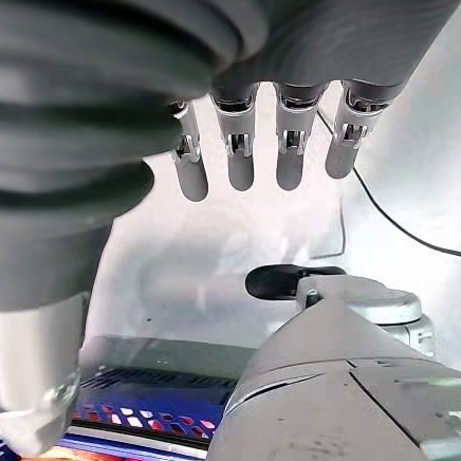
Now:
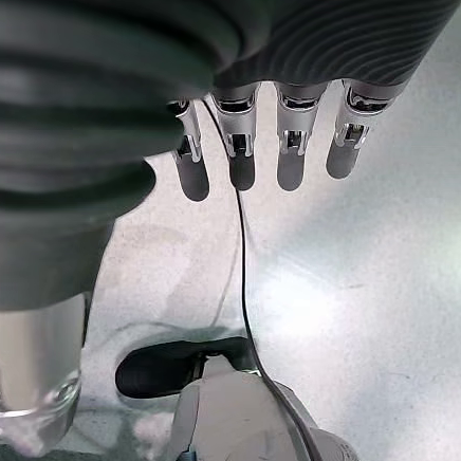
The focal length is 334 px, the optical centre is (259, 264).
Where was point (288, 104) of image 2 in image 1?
on the gripper
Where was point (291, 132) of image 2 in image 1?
on the gripper
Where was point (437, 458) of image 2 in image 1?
out of view
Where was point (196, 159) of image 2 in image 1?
on the gripper
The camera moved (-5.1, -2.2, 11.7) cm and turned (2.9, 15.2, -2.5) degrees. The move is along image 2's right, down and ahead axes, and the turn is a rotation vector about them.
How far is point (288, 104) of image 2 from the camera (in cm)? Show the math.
Same point in image 1: it moves with the camera, so can't triangulate
Depth ≈ 14.1 cm
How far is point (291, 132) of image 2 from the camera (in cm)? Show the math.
Same point in image 1: it moves with the camera, so can't triangulate
Depth ≈ 16.3 cm
